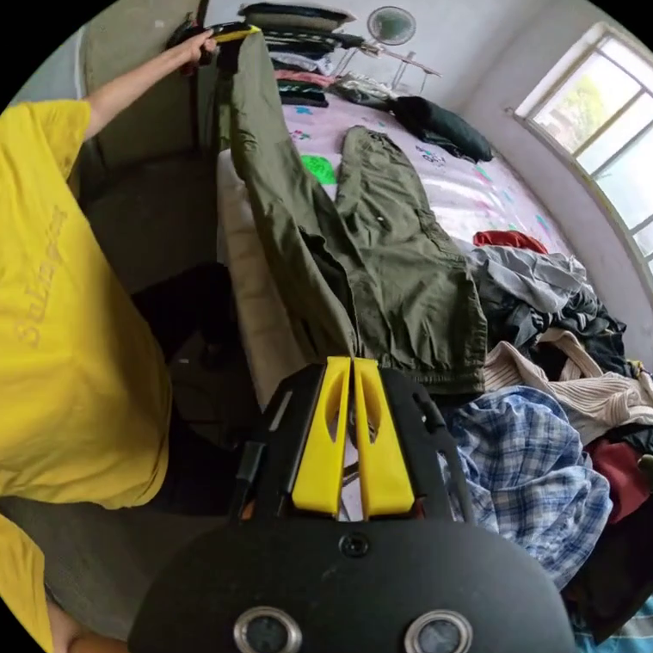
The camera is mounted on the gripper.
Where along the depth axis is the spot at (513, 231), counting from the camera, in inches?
26.6 inches.

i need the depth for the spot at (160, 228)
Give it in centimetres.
130.1 centimetres.

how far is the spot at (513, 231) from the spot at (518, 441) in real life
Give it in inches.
29.5 inches.

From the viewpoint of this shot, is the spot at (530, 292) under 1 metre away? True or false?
True.

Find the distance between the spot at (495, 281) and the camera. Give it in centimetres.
50.6 centimetres.

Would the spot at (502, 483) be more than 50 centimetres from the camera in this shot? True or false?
False.

